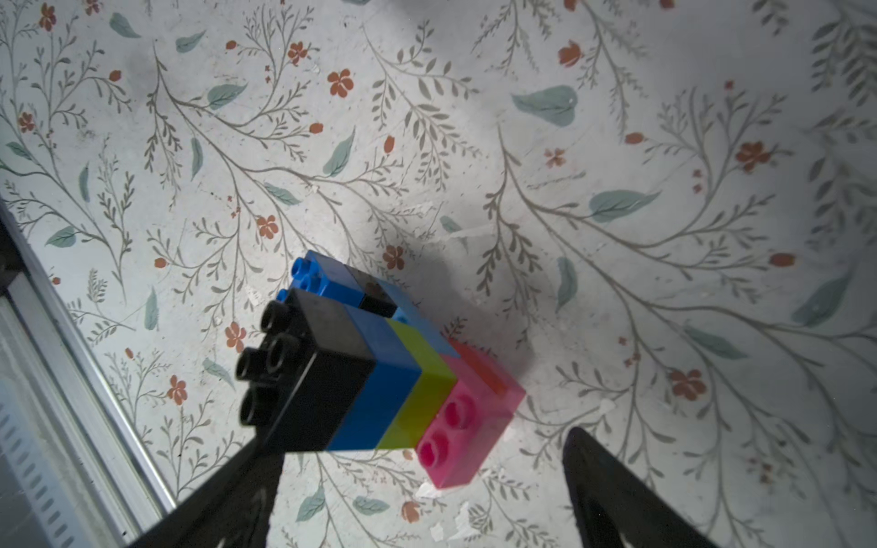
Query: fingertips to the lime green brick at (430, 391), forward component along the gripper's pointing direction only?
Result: 1.3 cm
